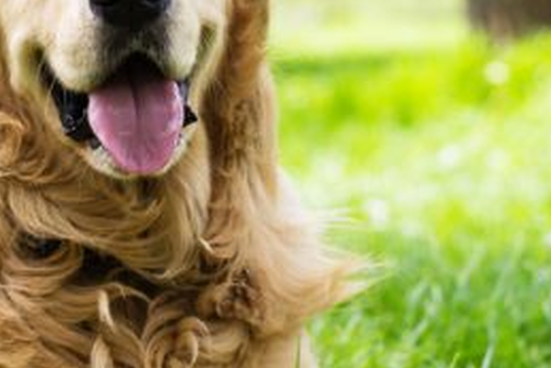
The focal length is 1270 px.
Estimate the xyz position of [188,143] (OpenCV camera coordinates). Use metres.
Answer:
(-0.18, -0.08, 2.62)

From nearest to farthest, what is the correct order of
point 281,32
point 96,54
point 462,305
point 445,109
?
1. point 96,54
2. point 281,32
3. point 462,305
4. point 445,109

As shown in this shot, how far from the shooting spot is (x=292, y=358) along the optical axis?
2589mm

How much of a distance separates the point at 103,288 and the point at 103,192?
0.69ft

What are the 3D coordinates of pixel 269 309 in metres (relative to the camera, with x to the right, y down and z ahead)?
(-0.01, 0.25, 2.54)

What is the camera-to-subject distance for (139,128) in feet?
8.20

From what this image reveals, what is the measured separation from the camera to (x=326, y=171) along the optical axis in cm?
596

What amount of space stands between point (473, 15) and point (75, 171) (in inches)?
239

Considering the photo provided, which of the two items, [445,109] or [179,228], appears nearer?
[179,228]

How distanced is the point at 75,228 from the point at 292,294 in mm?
460

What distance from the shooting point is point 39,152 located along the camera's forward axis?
2.61m

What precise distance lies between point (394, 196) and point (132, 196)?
280 centimetres

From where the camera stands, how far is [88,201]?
8.50 feet

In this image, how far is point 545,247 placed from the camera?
4.15 meters

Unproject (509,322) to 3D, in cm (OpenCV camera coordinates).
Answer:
(59, 35, 331)

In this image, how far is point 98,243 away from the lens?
2560mm

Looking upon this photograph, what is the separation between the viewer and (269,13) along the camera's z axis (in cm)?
289

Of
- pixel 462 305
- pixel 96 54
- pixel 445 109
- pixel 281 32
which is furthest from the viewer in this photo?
pixel 445 109

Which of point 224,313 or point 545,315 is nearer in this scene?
point 224,313

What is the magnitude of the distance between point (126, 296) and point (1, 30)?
62cm

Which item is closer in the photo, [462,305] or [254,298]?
[254,298]

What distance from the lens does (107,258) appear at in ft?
8.56

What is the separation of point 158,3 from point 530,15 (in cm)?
593
